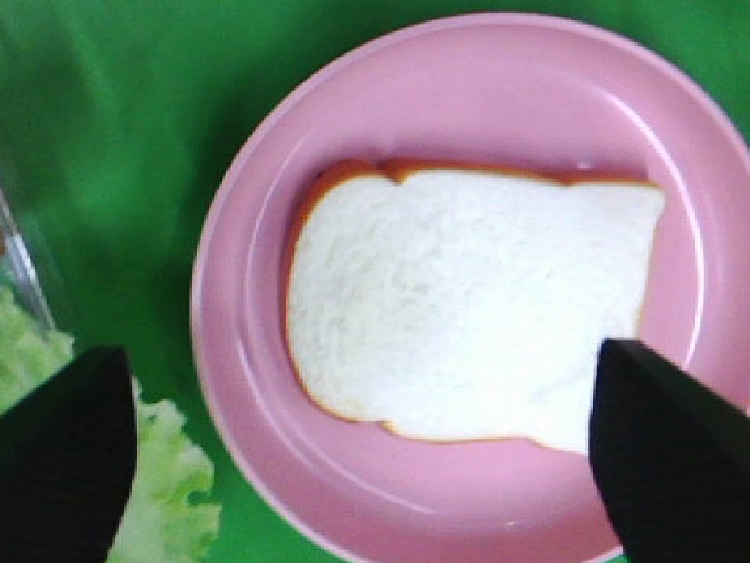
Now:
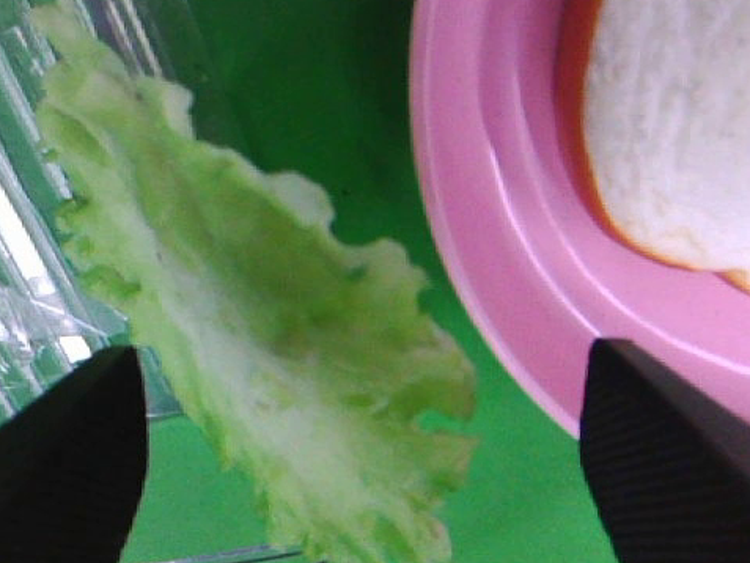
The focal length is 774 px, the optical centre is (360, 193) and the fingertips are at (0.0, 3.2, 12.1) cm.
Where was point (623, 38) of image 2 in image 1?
[303, 298]
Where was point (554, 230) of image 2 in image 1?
[284, 406]
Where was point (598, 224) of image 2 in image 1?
[306, 399]
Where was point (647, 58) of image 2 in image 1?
[317, 307]
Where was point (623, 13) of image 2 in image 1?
[301, 285]
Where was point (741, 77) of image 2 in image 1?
[363, 315]
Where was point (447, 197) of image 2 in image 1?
[213, 386]
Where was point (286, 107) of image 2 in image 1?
[123, 344]
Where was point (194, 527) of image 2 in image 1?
out of view
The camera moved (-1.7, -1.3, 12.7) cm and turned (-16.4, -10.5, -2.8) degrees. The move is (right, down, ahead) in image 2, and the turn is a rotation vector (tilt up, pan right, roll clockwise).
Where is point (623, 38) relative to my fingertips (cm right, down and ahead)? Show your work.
In image 1: (303, 298)
Lens distortion: small
With the camera's turn undone = (303, 298) rotated by (16.4, 10.5, 2.8) degrees = (447, 75)
Parallax in x = 447 - 623 = -176 px
Pixels from centre = 447 - 360 = 87 px
Depth = (focal length × move right - pixels from centre × move ahead) / parallax = (774 × (-1.7) - 87 × 12.7) / (-176) = (-1315.8 - 1104.9) / (-176) = -2420.7 / (-176) = 13.8 cm
Right of the camera = (x - centre x) × depth / focal length = (623 - 360) × 13.8 / 774 = 4.7 cm
Down from the camera = (y - centre y) × depth / focal length = (38 - 193) × 13.8 / 774 = -2.8 cm
From the fingertips = (right, down, depth) - fingertips = (4.7, -2.8, 13.8) - (0.0, 3.2, 12.1) = (4.7, -6.0, 1.7) cm
Would the fingertips close on that exact spot? no
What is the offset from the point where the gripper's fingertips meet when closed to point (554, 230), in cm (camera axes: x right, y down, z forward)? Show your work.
In image 1: (284, 406)
Lens distortion: small
With the camera's turn undone = (284, 406) rotated by (16.4, 10.5, 2.8) degrees = (423, 178)
Parallax in x = 423 - 554 = -131 px
Pixels from centre = 423 - 360 = 63 px
Depth = (focal length × move right - pixels from centre × move ahead) / parallax = (774 × (-1.7) - 63 × 12.7) / (-131) = (-1315.8 - 800.1) / (-131) = -2115.9 / (-131) = 16.2 cm
Right of the camera = (x - centre x) × depth / focal length = (554 - 360) × 16.2 / 774 = 4.1 cm
Down from the camera = (y - centre y) × depth / focal length = (230 - 193) × 16.2 / 774 = 0.8 cm
From the fingertips = (right, down, depth) - fingertips = (4.1, 0.8, 16.2) - (0.0, 3.2, 12.1) = (4.1, -2.4, 4.1) cm
Would the fingertips close on that exact spot? no
